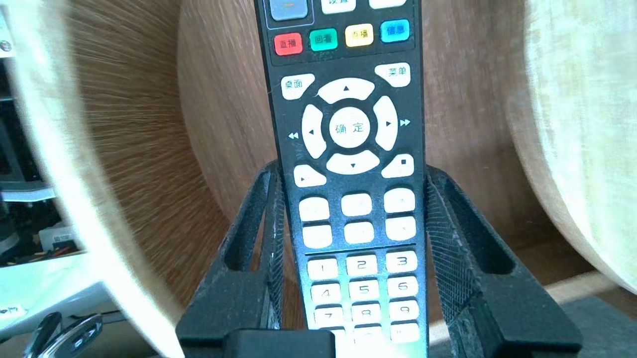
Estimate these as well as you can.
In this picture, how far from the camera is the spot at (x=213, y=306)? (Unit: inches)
2.7 inches
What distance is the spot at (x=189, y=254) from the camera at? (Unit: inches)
6.6 inches
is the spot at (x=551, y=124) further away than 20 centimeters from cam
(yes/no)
no
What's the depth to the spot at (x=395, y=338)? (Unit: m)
0.125 meters
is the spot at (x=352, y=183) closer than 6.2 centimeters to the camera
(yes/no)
no
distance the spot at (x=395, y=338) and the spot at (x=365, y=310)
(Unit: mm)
18 millimeters
